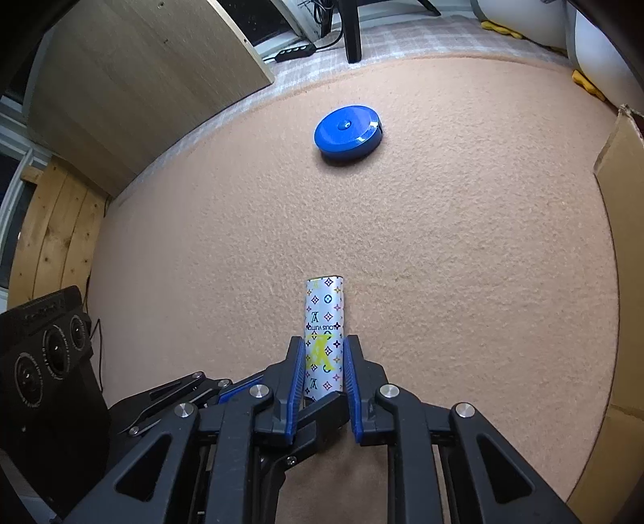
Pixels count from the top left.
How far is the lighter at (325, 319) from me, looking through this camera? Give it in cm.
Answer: approx. 12.7cm
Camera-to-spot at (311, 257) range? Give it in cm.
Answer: approx. 15.4cm
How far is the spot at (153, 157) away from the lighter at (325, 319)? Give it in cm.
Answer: approx. 48.4cm
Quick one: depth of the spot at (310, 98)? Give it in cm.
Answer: approx. 19.6cm
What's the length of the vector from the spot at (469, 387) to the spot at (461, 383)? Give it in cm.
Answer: approx. 0.5cm
